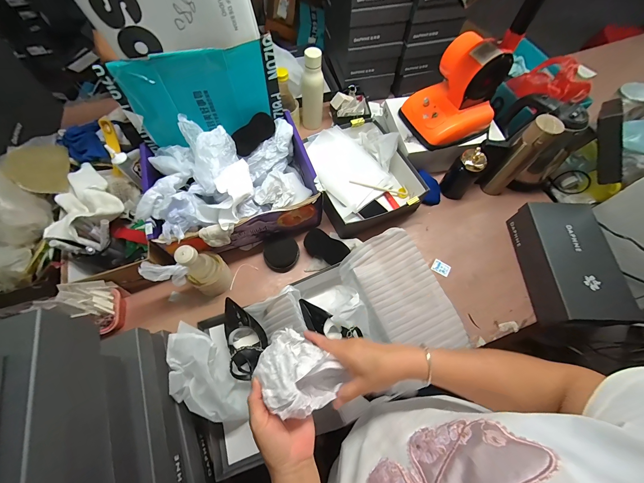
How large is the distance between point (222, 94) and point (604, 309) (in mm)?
982

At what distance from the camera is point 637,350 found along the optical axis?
640 mm

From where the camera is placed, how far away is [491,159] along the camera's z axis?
0.744 meters

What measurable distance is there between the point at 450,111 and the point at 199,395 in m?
0.856

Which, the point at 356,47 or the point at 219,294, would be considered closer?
the point at 219,294

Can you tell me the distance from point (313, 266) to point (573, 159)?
849mm

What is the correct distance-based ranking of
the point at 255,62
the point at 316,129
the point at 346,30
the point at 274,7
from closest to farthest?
the point at 255,62 → the point at 346,30 → the point at 316,129 → the point at 274,7

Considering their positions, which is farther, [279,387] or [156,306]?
[156,306]

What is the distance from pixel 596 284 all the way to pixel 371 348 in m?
0.582

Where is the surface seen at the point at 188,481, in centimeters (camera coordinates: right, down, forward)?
(-22.2, 40.0, 45.3)

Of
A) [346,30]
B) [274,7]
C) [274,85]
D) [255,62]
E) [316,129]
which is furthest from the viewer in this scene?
[274,7]

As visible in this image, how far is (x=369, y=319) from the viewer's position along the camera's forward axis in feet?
1.938

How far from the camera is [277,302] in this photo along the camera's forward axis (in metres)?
0.608

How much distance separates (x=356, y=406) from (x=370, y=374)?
0.205 m

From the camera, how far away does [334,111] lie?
35.60 inches

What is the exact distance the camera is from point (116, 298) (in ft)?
2.031

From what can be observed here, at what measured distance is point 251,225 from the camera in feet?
2.110

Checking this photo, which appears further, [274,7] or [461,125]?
[274,7]

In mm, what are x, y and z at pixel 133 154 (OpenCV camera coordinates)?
(-483, -223, 697)

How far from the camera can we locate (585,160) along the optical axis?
2.659 ft

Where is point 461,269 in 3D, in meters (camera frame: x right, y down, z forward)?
(0.372, 0.075, 0.724)

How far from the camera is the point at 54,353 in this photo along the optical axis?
0.966 feet

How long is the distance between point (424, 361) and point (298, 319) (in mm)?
276
